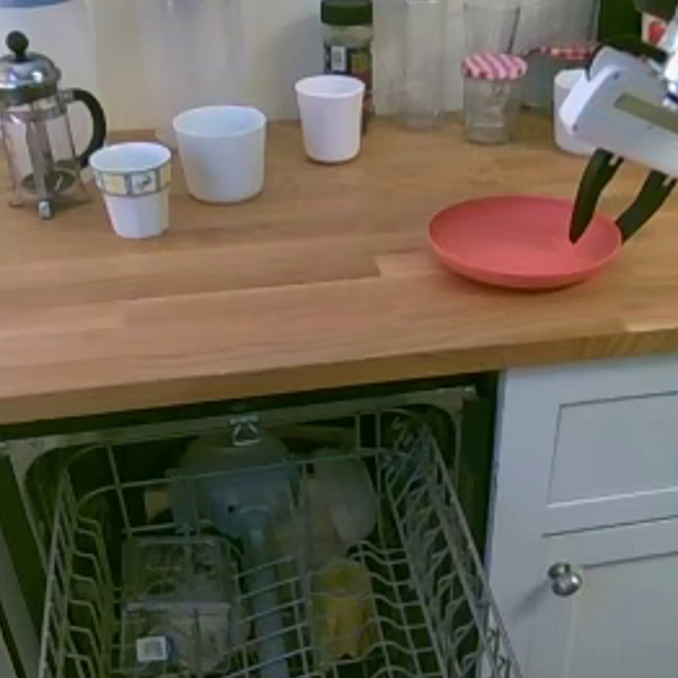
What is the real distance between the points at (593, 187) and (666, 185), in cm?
7.6
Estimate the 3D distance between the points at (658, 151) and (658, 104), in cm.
4.5
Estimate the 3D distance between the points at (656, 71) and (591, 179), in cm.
11.3
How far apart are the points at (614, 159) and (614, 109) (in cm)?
5.3
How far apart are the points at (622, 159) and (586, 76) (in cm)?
8.7
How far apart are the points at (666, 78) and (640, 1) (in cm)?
12.5
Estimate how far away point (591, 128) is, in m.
0.92
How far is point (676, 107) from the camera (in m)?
0.91
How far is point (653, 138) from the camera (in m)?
0.94
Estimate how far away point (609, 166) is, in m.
0.96
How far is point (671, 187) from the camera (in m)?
0.99
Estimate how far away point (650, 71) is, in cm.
90.7
